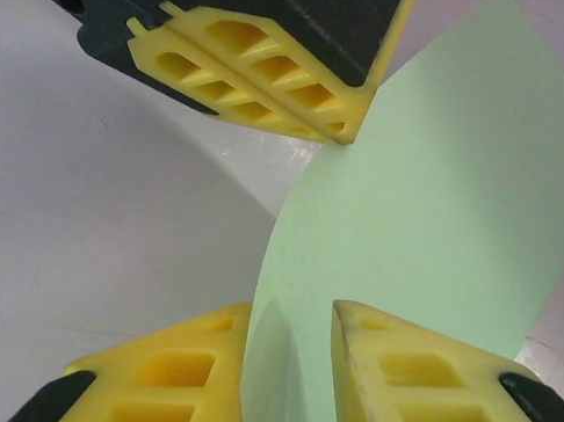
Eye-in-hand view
end effector advance needed to reach the sheet seen at (445, 186) = 7.0 centimeters
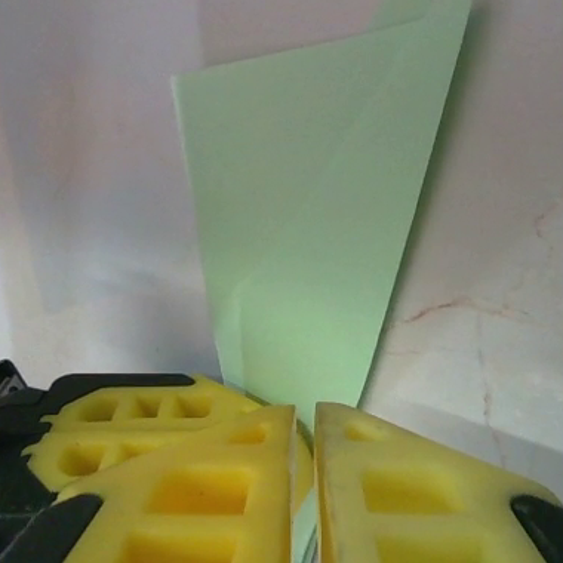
end effector advance needed to reach the paper seen at (301, 196) = 5.2 centimeters
